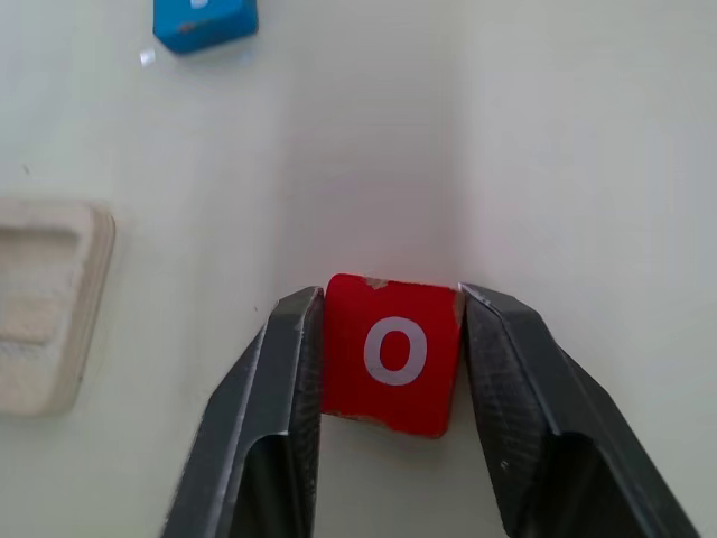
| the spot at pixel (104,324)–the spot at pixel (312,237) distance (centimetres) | 6.4 |
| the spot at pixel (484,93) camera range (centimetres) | 11.5 |
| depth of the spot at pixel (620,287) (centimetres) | 9.8 |
